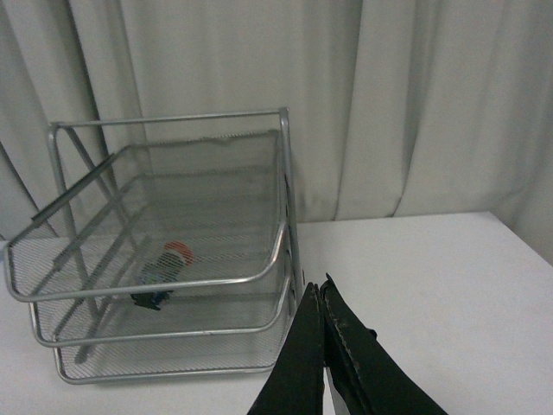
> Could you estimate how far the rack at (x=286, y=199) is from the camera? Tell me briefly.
Measured from the camera, the rack at (x=286, y=199) is 353 millimetres away.
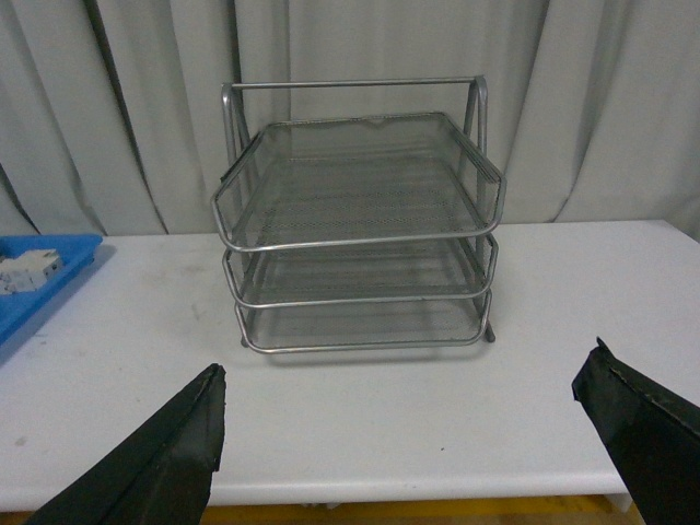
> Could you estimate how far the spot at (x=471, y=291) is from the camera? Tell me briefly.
Measured from the camera, the spot at (x=471, y=291) is 446 millimetres away.
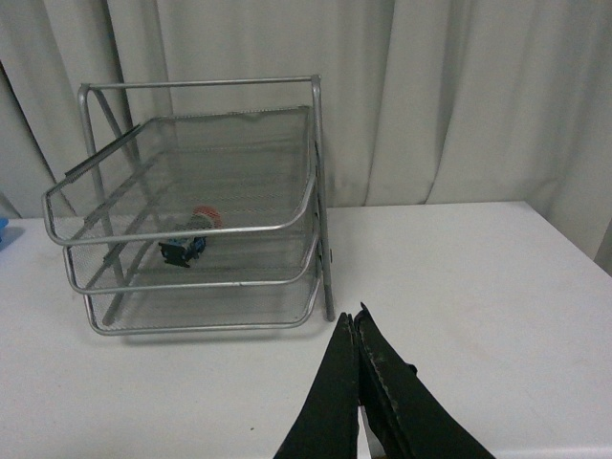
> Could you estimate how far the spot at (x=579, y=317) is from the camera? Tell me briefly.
Measured from the camera, the spot at (x=579, y=317) is 466 millimetres away.
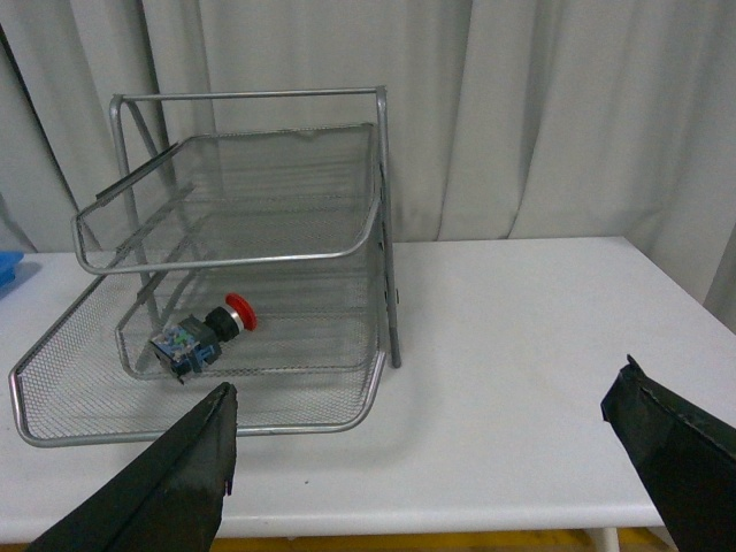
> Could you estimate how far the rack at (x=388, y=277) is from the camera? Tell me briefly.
Measured from the camera, the rack at (x=388, y=277) is 443 millimetres away.
